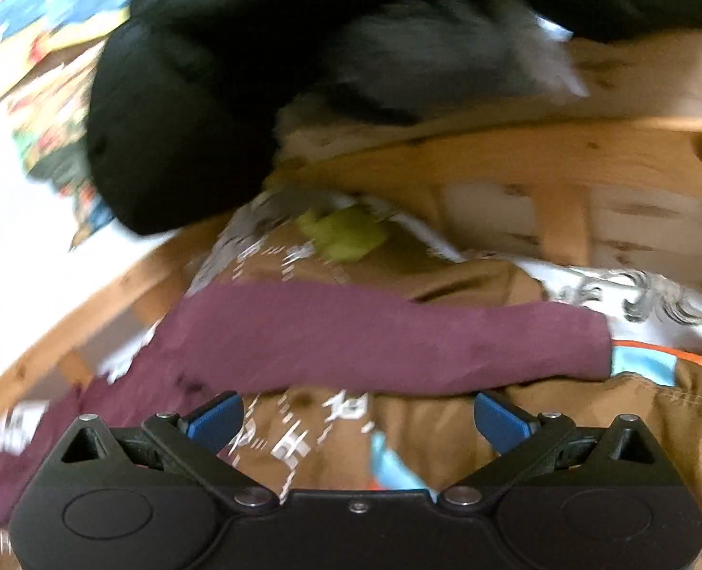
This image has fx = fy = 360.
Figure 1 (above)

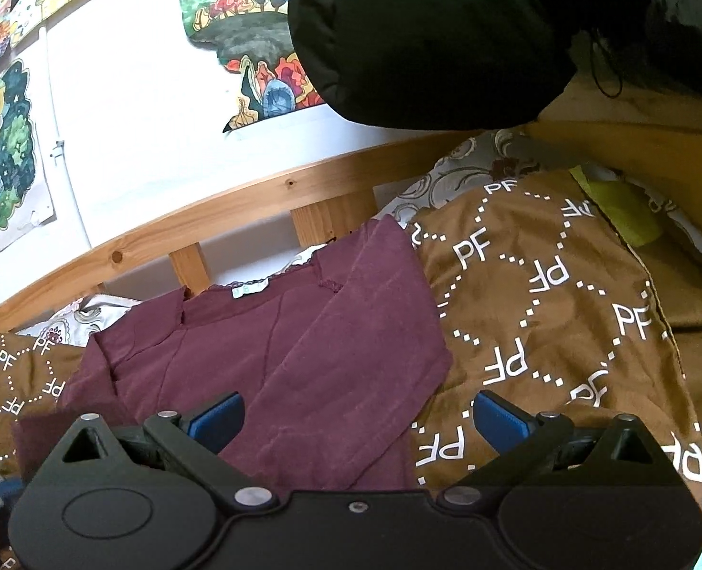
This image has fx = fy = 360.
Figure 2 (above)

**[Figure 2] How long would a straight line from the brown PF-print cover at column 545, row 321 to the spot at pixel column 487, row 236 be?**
~9.1 centimetres.

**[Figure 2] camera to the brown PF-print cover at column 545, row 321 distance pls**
~21.5 centimetres.

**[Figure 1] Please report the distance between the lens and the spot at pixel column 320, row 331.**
~29.1 centimetres.

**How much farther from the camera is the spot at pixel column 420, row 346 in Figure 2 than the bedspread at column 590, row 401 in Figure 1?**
11.5 centimetres.

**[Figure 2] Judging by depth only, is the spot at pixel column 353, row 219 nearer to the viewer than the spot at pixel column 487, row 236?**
No.

